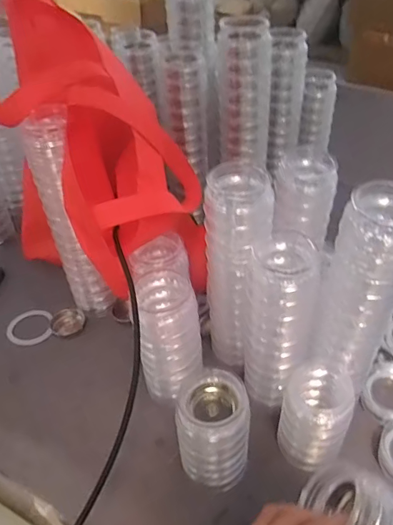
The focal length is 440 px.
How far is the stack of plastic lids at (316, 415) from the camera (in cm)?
45.8
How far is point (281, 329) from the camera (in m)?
0.431
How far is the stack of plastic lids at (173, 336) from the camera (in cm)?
49.6
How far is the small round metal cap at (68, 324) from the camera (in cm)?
60.2
